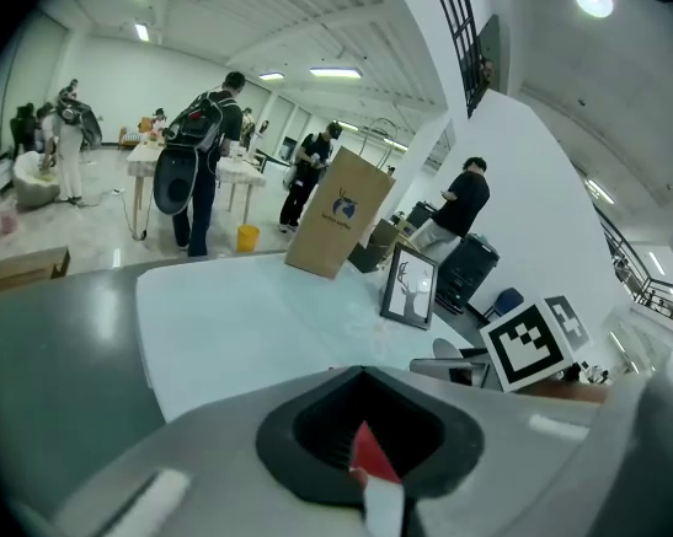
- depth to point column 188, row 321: 8.6 in
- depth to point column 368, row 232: 16.7 in
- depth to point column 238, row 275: 13.0 in
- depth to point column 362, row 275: 21.5 in
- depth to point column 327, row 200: 13.7 in
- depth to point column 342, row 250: 16.1 in
